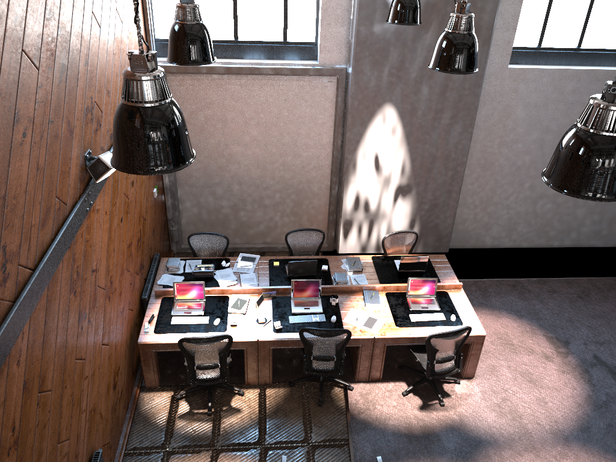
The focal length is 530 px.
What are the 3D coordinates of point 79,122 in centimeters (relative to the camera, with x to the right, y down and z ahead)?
(-194, -92, 452)

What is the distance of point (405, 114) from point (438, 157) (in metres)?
0.91

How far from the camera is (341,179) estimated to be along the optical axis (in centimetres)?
834

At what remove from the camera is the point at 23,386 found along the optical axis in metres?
3.45

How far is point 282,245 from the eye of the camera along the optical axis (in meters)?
9.11

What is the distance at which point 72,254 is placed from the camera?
434 cm

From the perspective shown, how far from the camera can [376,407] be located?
249 inches

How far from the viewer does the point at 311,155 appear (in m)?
8.32

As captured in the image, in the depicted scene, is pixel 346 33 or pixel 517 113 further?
pixel 517 113

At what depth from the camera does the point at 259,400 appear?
20.9 feet

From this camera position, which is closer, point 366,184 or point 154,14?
point 154,14

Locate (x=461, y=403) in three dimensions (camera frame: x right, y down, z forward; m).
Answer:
(1.84, 2.08, 6.42)

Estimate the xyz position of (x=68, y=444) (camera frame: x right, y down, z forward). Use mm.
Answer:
(-1896, 1691, 4230)

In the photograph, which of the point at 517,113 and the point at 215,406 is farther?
the point at 517,113

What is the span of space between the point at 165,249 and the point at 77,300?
13.1ft

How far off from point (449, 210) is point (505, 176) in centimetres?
111

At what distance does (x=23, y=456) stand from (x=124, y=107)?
2.39m

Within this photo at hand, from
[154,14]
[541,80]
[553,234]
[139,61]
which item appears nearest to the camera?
[139,61]

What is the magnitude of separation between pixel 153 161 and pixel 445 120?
5.99 meters

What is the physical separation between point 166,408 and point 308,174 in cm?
408

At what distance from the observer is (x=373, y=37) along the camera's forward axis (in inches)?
282

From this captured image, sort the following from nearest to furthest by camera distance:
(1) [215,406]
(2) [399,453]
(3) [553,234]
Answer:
1. (2) [399,453]
2. (1) [215,406]
3. (3) [553,234]

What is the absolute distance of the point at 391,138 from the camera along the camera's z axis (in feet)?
26.0
